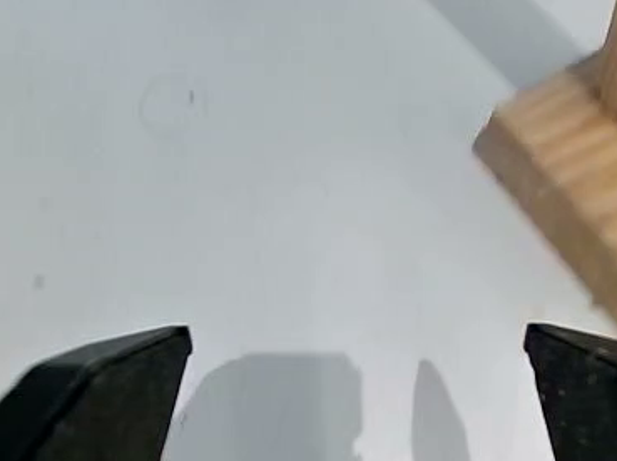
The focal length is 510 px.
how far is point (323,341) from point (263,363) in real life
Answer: 2.1 cm
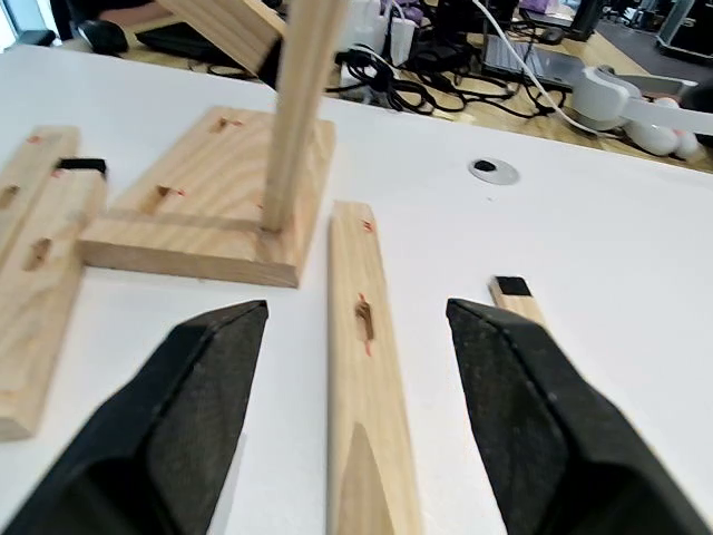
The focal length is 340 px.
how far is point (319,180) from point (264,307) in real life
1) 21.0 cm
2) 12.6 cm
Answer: 1
